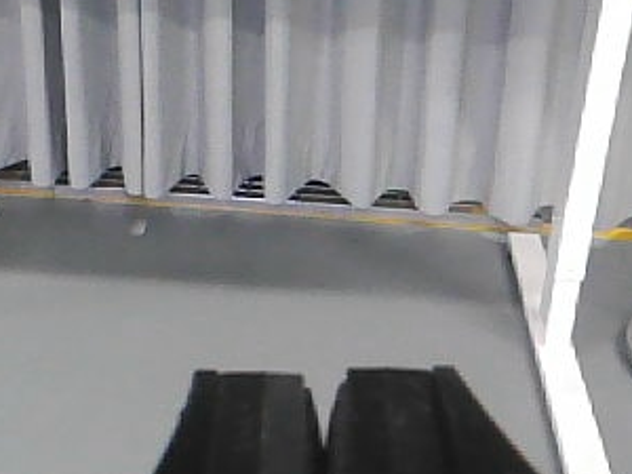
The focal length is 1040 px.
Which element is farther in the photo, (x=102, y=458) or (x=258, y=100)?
(x=258, y=100)

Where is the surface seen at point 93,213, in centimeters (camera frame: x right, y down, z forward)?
(-44.0, -4.7, 207.4)

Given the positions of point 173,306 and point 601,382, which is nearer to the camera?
point 601,382

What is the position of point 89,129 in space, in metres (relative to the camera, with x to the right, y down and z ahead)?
(-0.443, -0.211, 2.037)

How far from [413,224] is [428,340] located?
0.392 metres

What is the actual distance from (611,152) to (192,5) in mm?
857

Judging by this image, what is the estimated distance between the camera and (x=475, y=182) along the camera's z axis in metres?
2.097

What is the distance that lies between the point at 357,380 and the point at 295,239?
1920 millimetres

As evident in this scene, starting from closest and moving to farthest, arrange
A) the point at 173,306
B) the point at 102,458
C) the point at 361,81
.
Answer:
the point at 102,458
the point at 173,306
the point at 361,81

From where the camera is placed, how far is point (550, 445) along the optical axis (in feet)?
5.111

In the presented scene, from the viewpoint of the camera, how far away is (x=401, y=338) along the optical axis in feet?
5.799

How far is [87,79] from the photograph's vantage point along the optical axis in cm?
198.6

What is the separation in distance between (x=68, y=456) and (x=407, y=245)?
81.4cm

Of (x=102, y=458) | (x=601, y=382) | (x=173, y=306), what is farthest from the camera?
(x=173, y=306)

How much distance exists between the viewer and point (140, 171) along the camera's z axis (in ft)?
6.768

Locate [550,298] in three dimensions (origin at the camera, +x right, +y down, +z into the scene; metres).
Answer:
(0.376, 0.097, 1.681)

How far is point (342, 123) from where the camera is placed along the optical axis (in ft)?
6.653

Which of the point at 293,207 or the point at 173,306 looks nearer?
the point at 173,306

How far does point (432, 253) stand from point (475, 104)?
301 millimetres

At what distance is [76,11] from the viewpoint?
1.905 metres

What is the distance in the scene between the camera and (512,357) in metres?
1.745

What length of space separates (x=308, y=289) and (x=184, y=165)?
41.6 cm

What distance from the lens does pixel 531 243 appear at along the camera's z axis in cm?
201.4
